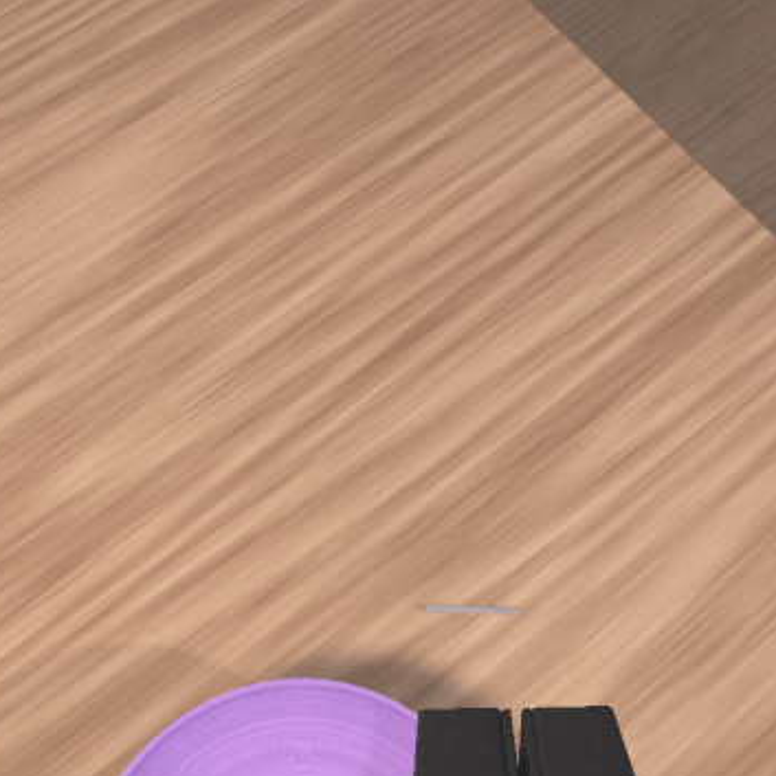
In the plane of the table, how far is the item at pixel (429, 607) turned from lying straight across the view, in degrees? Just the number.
1
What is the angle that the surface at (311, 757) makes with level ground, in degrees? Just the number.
34
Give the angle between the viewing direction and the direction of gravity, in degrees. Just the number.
22
